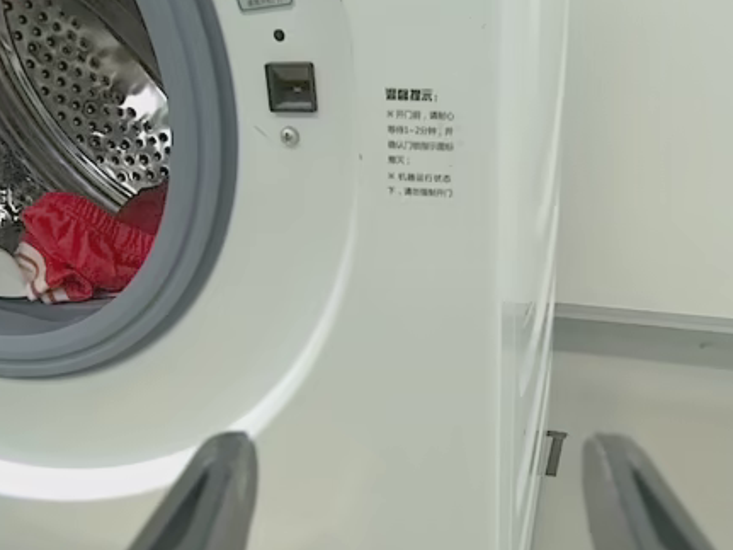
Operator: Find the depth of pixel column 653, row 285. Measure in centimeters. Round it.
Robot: 94 centimeters
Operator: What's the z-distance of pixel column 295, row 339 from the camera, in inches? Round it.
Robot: 17 inches
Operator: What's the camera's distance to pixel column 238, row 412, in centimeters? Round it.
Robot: 45 centimeters
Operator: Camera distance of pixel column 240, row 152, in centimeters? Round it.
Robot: 39 centimeters
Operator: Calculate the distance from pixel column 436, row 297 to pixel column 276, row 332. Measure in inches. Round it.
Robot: 4 inches
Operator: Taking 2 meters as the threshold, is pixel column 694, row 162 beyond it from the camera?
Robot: no
